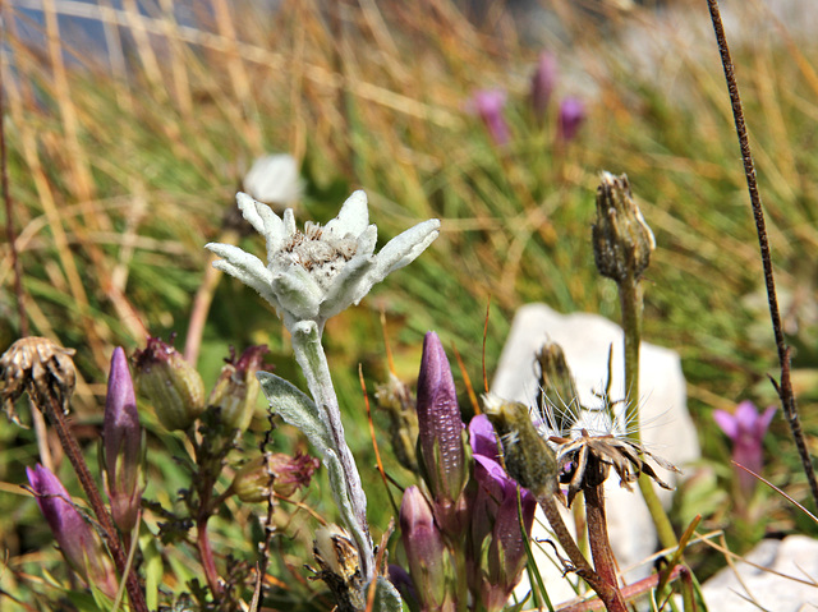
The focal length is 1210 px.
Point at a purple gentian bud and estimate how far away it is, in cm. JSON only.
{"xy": [442, 436], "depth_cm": 16.9}
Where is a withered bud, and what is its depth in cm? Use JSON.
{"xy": [620, 231], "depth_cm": 18.2}
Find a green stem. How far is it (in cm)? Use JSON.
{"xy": [632, 403], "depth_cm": 18.7}
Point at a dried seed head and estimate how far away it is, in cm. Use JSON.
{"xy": [603, 458], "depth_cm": 14.9}
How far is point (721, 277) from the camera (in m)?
0.341
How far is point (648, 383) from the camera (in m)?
0.245
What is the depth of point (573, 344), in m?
0.262
